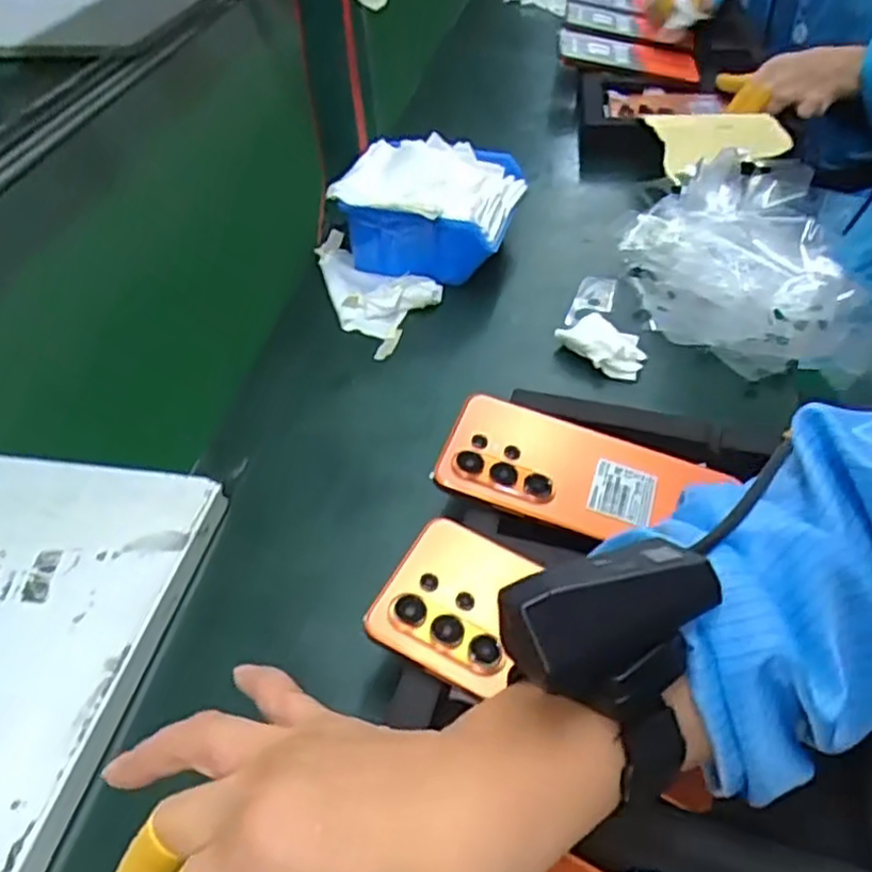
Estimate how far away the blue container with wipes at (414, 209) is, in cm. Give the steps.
Endpoints: (326, 192), (525, 191)
Actual span ≈ 17.0 cm
Apparent span = √((525 - 326)² + (192 - 191)²) = 199 px
Focal length ≈ 760 px
Depth = focal length · actual span / apparent span = 760 · 17.0 / 199 = 64.9 cm
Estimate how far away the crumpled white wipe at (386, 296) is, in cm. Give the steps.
Endpoints: (315, 249), (402, 331)
Actual span ≈ 9.8 cm
Apparent span = √((402 - 315)² + (331 - 249)²) = 120 px
Depth = focal length · actual span / apparent span = 760 · 9.8 / 120 = 62.1 cm
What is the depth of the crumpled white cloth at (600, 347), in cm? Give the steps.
Endpoints: (556, 329), (637, 377)
Actual span ≈ 6.9 cm
Apparent span = √((637 - 556)² + (377 - 329)²) = 94 px
Depth = focal length · actual span / apparent span = 760 · 6.9 / 94 = 55.8 cm
